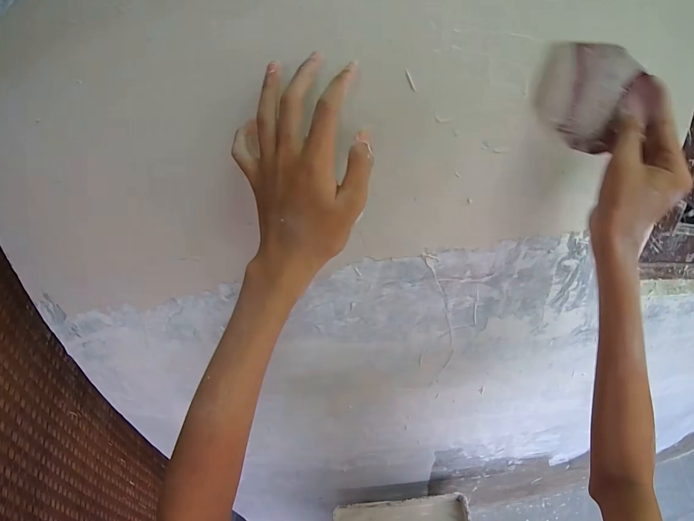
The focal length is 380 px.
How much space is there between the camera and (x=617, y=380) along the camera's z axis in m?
0.239

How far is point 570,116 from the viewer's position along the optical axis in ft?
0.854

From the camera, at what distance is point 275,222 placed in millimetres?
273

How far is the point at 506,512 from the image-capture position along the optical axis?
1.133 metres

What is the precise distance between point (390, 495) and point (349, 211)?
3.161 ft

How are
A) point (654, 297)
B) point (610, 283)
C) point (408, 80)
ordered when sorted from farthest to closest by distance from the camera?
point (654, 297)
point (408, 80)
point (610, 283)

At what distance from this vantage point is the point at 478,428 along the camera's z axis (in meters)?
0.677

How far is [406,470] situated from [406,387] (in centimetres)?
40.5

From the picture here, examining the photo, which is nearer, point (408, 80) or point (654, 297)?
point (408, 80)

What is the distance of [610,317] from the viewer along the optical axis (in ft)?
0.802

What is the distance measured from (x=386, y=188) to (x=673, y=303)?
50.1 centimetres

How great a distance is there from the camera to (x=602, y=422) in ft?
0.837

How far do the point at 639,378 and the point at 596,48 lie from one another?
276mm

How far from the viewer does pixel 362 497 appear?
3.157ft

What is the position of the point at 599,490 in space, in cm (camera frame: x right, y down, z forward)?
(23.3, 21.9, 25.0)

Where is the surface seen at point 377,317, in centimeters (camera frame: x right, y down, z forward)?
(3.7, 7.1, 46.5)

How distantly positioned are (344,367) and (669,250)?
0.528 meters

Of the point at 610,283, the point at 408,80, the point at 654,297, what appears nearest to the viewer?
the point at 610,283

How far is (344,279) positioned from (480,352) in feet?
0.769

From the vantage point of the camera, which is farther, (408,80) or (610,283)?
(408,80)

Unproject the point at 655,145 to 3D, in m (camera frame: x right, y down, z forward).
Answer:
(0.221, -0.095, 0.202)

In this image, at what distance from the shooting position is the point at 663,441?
0.885 meters
